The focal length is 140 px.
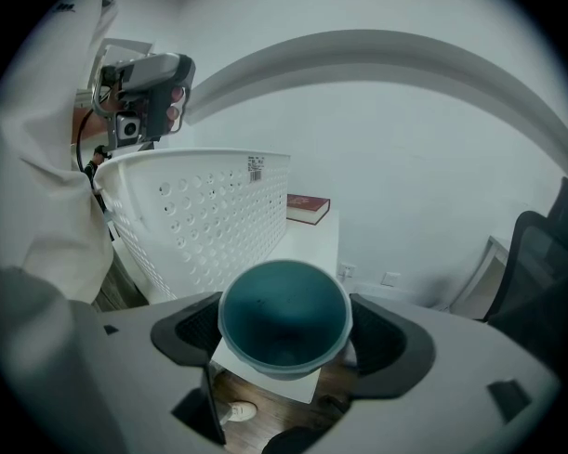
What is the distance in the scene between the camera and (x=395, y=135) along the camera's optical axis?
0.434 meters

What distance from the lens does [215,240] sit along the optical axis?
0.498ft

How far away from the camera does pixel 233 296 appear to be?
77 mm

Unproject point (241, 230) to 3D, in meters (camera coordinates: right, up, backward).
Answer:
(-0.062, -0.005, -0.198)

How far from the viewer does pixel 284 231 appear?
16.37 inches

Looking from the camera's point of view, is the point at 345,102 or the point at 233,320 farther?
the point at 345,102

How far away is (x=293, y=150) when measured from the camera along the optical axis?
0.653 m

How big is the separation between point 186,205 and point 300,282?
11.4 centimetres

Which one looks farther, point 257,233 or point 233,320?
point 257,233

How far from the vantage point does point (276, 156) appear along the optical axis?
0.252 m

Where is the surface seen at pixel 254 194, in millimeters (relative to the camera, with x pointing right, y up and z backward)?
(-47, 51, -213)

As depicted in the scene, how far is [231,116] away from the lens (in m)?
0.696

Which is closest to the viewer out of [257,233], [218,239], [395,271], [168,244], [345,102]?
[168,244]

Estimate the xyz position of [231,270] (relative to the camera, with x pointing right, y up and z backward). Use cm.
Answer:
(-7.6, -6.3, -19.0)

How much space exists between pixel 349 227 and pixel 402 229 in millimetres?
273

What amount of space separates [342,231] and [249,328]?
0.712 meters

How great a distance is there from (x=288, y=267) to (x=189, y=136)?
4.392 feet

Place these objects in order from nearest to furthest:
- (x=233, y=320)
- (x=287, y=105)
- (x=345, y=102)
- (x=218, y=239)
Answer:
(x=233, y=320), (x=218, y=239), (x=345, y=102), (x=287, y=105)

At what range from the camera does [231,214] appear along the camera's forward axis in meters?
0.172

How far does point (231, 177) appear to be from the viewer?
0.156 meters

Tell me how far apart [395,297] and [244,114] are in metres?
1.475

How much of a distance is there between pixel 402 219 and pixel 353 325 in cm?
73.2

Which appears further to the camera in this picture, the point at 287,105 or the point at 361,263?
the point at 361,263
